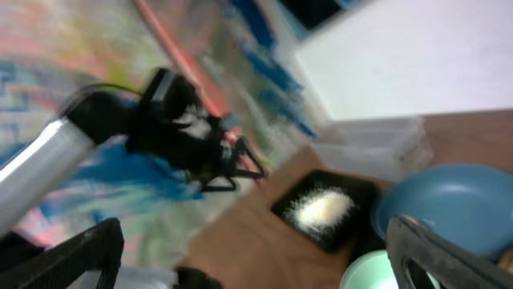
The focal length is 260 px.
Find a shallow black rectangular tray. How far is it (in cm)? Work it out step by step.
Position in the image: (361, 189)
Edge pixels: (305, 235), (348, 176)
Size in pixels = sqrt((348 - 305)**2 + (235 - 176)**2) = 73 px
Actual size ~ 18.8 cm
Distance = focal length * actual size / size in pixels = 260 * 18.8 / 73 = 67.0 cm
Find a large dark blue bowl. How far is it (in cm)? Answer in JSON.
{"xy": [457, 196], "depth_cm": 44.7}
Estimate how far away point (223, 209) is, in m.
1.02
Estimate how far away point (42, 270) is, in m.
0.06
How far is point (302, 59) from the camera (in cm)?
108.9
